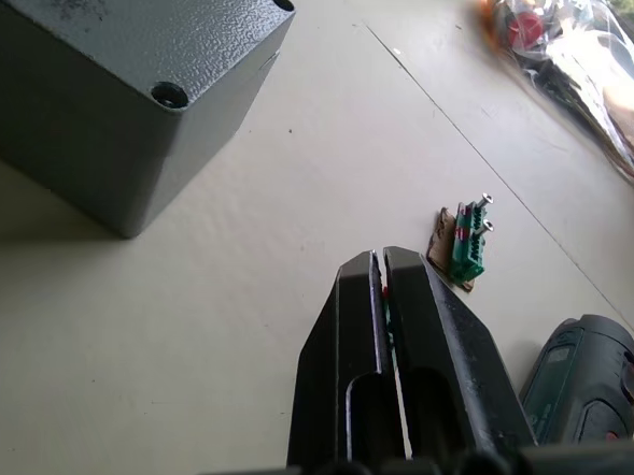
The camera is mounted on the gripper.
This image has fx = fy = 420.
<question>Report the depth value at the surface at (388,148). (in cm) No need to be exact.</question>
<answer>~25 centimeters</answer>
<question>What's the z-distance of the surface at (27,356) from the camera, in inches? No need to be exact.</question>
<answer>~4 inches</answer>
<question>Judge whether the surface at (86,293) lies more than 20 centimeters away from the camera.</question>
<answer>No</answer>
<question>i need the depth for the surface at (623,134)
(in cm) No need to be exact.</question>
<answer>~42 centimeters</answer>
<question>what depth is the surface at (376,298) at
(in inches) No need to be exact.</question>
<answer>~3 inches</answer>
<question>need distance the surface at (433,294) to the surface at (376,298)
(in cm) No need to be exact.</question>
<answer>~1 centimeter</answer>
